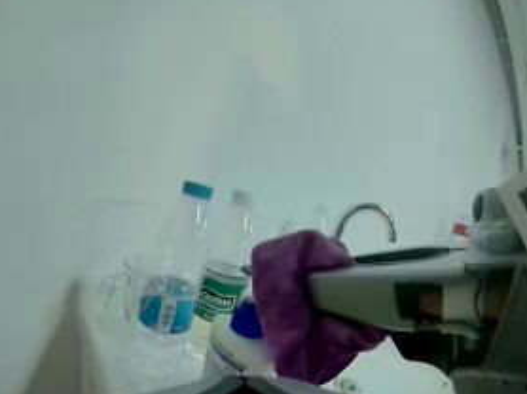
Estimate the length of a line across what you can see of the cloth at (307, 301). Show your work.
Actual span ≈ 9.9 cm
Opposite edges: (277, 237), (340, 371)
Apparent span = √((340 - 277)² + (371 - 237)²) = 148 px
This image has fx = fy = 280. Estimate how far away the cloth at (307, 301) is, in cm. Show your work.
Depth = focal length · actual span / apparent span = 280 · 9.9 / 148 = 18.7 cm
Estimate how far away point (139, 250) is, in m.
0.447
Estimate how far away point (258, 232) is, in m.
0.588
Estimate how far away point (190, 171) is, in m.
0.465
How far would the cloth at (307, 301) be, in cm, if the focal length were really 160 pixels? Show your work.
Depth = focal length · actual span / apparent span = 160 · 9.9 / 148 = 10.7 cm
